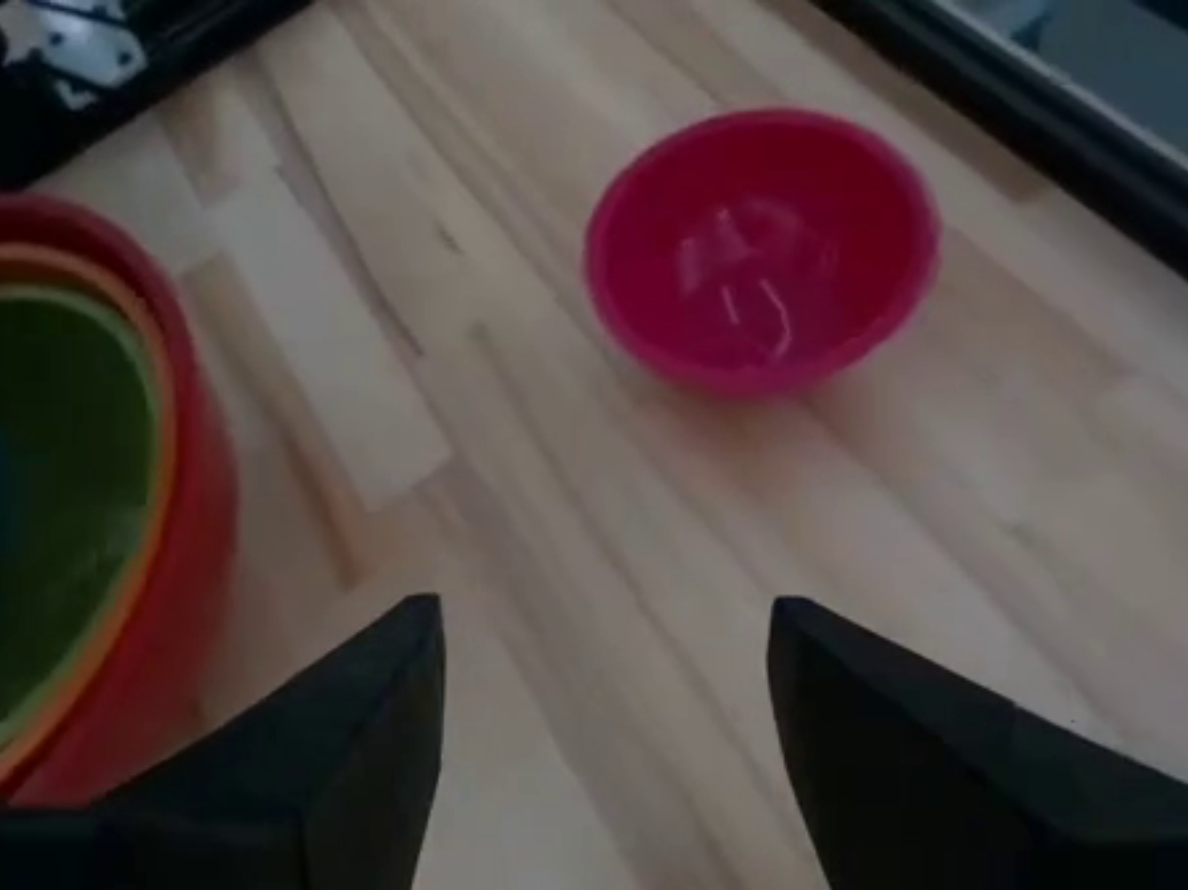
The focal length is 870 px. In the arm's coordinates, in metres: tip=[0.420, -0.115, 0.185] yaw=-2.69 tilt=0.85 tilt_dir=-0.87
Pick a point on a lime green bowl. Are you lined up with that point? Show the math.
Lime green bowl: at (67, 455)
Spot straight below the gripper: (717, 794)
Gap right in the image ≈ -0.212 m
Gap up in the image ≈ 0.111 m
Image right, in the arm's axes = (cos(yaw), sin(yaw)) = (cos(-2.69), sin(-2.69)) = (-0.900, -0.436)
Image up, in the arm's axes = (-sin(yaw), cos(yaw)) = (0.436, -0.900)
Move = gap right × image right + gap up × image up = -0.212 × (-0.900, -0.436) + 0.111 × (0.436, -0.900) = (0.239, -0.007) m
New position = tip + move = (0.420, -0.115) + (0.239, -0.007) = (0.659, -0.122) m
Length of the move = √(0.239² + (-0.007)²) = 0.239 m
Lined up (within 0.02 m)? 0.239 ≥ 0.02, so no
